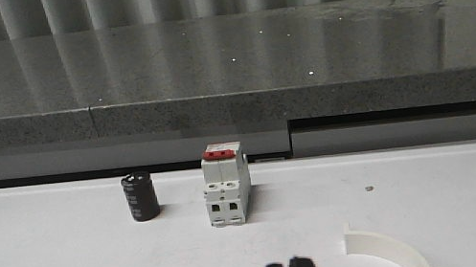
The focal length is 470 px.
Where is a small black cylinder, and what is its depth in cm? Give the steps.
Pixel: (137, 185)
Edges: (133, 172), (149, 219)
Size in the image = sqrt((149 - 133)^2 + (219 - 172)^2) = 50 px
Physical size: about 5.3 cm
Distance from the camera = focal length * physical size / size in the image = 470 * 5.3 / 50 = 49.8 cm
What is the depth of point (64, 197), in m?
0.576
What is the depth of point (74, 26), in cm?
108.5
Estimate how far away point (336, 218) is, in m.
0.469
